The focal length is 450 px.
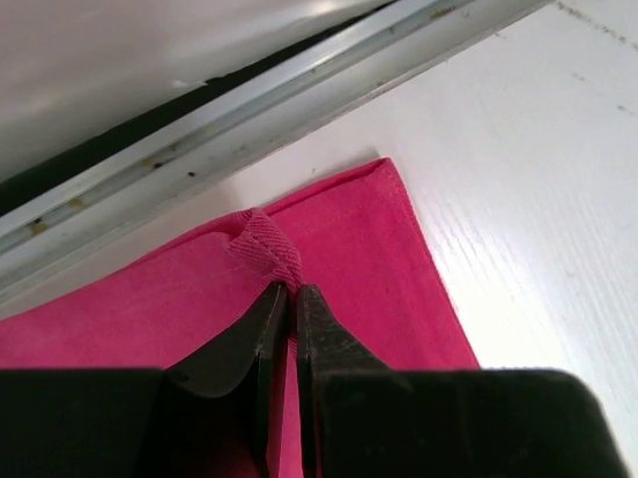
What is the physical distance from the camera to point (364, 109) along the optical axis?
0.214 metres

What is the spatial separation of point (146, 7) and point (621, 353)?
0.300 meters

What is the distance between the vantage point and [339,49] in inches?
9.69

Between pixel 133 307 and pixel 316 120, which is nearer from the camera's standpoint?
pixel 133 307

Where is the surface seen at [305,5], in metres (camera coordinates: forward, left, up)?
(0.238, 0.007, 0.123)

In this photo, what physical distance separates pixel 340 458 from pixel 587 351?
0.821 feet

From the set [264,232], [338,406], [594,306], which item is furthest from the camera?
[594,306]

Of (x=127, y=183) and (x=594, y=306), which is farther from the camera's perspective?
(x=127, y=183)

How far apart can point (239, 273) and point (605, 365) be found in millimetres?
194

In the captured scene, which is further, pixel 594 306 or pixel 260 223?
pixel 594 306

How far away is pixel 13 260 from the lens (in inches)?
10.24

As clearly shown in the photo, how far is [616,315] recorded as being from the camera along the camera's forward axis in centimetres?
23.2

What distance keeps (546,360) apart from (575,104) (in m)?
0.128

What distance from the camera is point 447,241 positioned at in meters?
0.223

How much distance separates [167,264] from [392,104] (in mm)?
128

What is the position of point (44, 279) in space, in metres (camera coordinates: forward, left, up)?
(0.219, 0.136, -0.020)

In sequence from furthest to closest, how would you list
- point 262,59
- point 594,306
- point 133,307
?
point 262,59
point 594,306
point 133,307

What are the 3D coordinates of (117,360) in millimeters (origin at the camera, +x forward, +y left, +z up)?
(206, 94, -56)

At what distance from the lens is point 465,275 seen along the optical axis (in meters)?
0.226

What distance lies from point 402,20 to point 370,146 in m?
0.080

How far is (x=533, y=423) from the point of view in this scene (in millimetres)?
31

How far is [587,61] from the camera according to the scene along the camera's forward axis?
0.214 metres

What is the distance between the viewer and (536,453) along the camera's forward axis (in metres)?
0.030
